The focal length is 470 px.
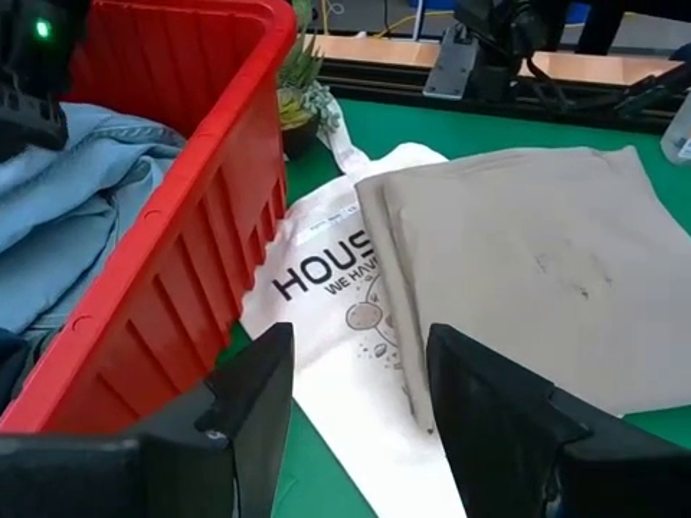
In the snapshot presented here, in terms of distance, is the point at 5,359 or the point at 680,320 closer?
the point at 5,359

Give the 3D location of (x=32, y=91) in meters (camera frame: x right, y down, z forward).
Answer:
(-0.223, -0.120, 0.311)

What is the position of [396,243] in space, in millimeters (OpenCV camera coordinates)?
(44, -13, 425)

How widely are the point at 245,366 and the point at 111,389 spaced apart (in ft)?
0.614

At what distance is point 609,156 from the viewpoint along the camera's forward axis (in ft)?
1.617

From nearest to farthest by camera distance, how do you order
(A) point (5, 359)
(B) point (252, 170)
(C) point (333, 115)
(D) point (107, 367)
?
(D) point (107, 367)
(A) point (5, 359)
(B) point (252, 170)
(C) point (333, 115)

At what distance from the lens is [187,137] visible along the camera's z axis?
0.480 metres

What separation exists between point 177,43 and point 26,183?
17.8 centimetres

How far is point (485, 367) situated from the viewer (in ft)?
0.269

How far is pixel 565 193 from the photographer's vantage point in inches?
18.02

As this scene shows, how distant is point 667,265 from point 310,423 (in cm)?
32.6

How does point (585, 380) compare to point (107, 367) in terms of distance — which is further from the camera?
point (585, 380)

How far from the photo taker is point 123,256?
20.9cm

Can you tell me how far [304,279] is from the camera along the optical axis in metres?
0.449

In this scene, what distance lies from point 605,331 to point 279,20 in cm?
34.0

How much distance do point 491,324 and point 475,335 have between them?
0.017 metres

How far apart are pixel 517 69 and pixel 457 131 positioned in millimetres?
99

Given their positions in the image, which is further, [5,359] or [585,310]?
[585,310]

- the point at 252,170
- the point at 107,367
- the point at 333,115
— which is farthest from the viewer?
the point at 333,115

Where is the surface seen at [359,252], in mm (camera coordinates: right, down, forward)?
(12, -6, 475)

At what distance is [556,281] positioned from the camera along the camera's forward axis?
39.8cm

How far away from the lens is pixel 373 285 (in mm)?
449

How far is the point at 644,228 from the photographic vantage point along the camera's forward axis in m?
0.438
